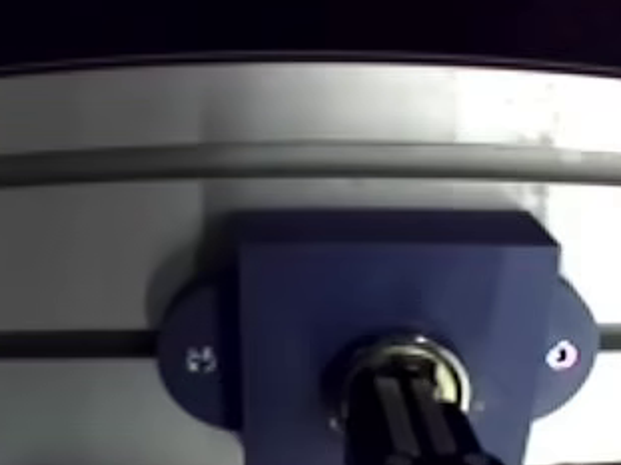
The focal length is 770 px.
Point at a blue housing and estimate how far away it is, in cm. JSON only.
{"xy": [282, 292], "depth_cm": 17.3}
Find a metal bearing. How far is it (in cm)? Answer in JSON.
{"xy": [406, 348], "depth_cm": 17.5}
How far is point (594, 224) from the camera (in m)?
0.19
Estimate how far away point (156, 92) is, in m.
0.17
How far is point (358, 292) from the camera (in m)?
0.17
